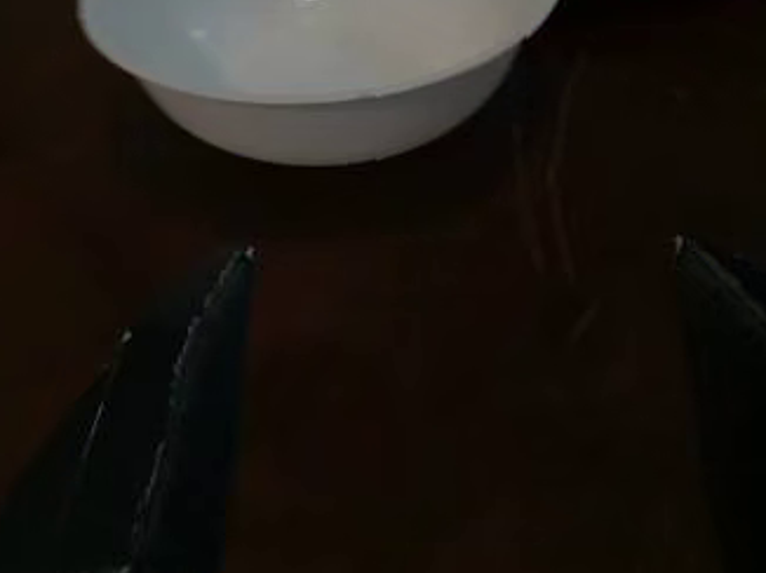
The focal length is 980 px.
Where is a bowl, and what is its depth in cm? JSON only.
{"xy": [325, 15], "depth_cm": 37.3}
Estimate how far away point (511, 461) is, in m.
0.233
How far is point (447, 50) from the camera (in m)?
0.354
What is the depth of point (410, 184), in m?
0.313
